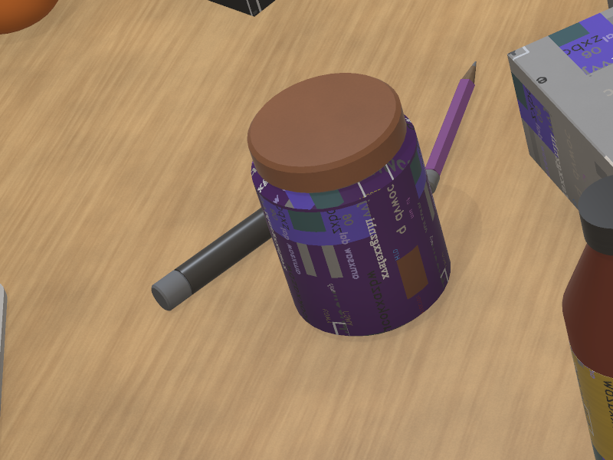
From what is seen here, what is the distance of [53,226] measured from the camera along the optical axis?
1025mm

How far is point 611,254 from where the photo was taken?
689 millimetres

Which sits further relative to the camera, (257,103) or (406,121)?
(257,103)

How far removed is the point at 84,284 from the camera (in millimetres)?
982

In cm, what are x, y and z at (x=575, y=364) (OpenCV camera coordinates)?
(10.1, 5.1, 73.4)

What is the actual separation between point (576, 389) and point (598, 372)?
5.00 inches

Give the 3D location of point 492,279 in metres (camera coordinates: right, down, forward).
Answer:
(0.087, 0.023, 0.909)

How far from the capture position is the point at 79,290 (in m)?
0.978

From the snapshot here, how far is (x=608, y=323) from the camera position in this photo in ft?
2.299

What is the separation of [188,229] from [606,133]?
23.6cm

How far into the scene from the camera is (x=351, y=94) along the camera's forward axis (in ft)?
2.851

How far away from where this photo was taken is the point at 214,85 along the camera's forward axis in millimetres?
1088

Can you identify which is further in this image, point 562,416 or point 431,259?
point 431,259

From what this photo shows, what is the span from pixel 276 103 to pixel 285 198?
5.0 centimetres

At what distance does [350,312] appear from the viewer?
884mm

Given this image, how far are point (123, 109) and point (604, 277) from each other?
0.455 m

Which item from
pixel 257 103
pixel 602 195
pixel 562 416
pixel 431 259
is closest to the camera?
pixel 602 195

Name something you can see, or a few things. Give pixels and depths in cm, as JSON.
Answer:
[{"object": "jar", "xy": [349, 204], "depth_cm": 84.3}]
